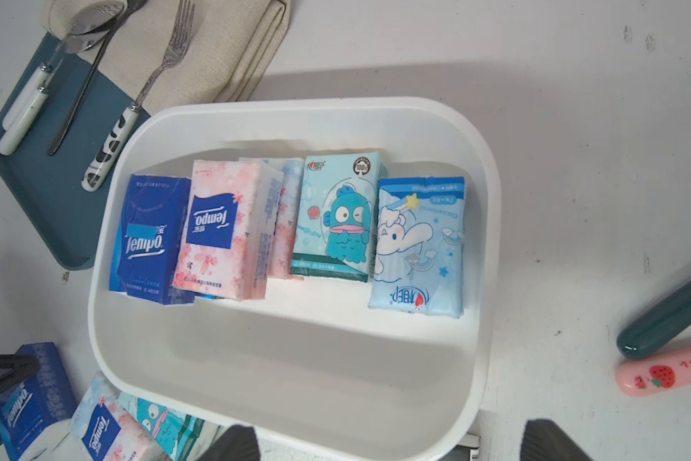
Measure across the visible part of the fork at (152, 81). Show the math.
Actual size: about 17.8 cm
Opposite edges: (92, 191), (194, 5)
Size in pixels = sqrt((194 - 92)^2 + (191 - 5)^2) = 212 px
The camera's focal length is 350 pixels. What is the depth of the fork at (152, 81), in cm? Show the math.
Distance from the camera = focal length * actual size / size in pixels = 350 * 17.8 / 212 = 29.4 cm
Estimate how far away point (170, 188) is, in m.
0.23
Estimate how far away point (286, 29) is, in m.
0.29
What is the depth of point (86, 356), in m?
0.30
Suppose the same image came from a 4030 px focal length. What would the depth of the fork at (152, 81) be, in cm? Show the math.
Distance from the camera = focal length * actual size / size in pixels = 4030 * 17.8 / 212 = 338.4 cm
